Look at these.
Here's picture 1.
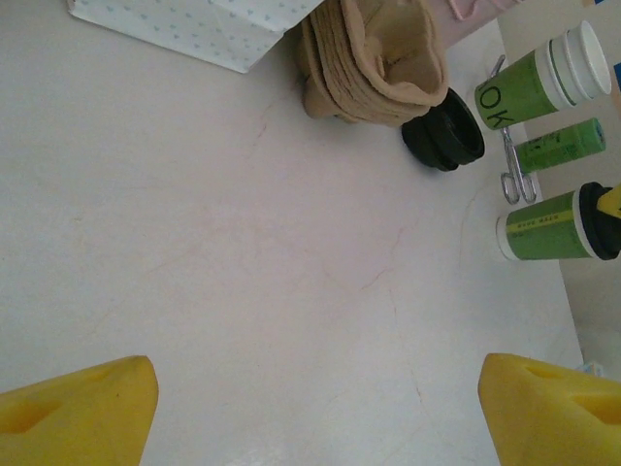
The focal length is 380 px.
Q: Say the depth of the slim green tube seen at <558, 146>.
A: 547 mm
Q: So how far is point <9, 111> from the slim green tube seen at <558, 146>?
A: 625 mm
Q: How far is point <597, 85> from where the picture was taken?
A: 417 mm
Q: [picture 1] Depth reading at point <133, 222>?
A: 211 mm
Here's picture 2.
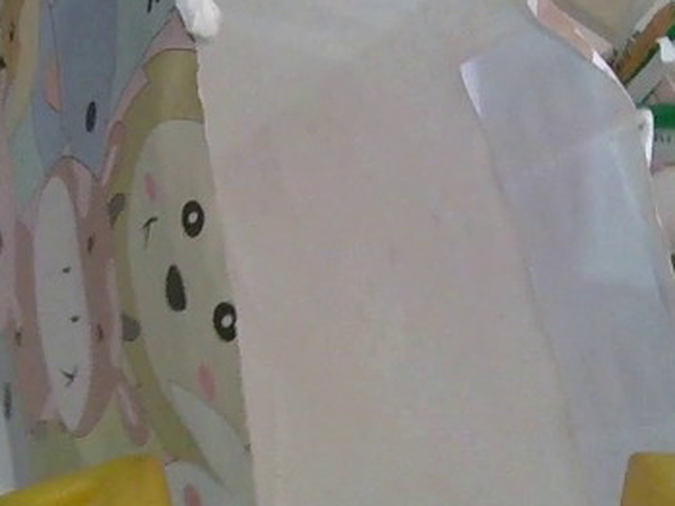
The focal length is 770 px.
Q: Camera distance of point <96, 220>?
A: 139 mm
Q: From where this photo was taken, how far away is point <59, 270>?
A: 158 mm
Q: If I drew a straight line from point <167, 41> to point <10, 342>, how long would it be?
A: 106 mm
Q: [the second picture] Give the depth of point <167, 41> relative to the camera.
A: 115 mm
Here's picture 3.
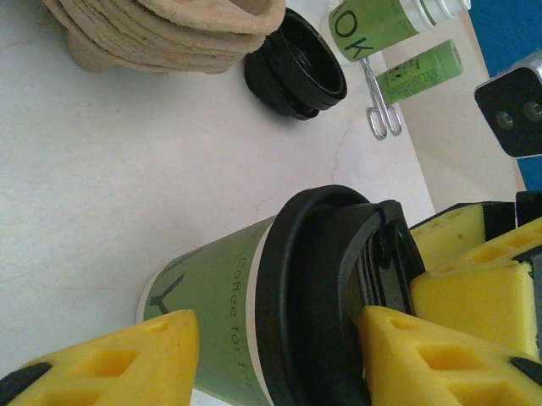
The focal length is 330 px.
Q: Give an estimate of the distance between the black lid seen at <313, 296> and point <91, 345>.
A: 53 mm
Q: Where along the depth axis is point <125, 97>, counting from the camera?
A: 190 mm
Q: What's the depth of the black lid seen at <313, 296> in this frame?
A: 88 mm
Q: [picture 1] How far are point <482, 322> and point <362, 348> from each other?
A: 197 mm
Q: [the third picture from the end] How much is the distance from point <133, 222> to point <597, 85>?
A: 489 mm
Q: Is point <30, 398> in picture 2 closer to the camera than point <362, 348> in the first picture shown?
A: Yep
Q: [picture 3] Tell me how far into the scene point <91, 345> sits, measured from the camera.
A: 71 mm
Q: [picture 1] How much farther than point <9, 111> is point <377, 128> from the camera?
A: 191 mm
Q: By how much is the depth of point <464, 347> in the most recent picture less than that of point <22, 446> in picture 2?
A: 115 mm
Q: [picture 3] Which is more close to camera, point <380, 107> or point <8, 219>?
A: Point <8, 219>
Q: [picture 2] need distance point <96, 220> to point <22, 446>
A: 74 mm
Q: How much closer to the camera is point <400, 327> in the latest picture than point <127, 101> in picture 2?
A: 47 mm
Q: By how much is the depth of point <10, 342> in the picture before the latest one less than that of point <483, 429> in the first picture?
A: 194 mm
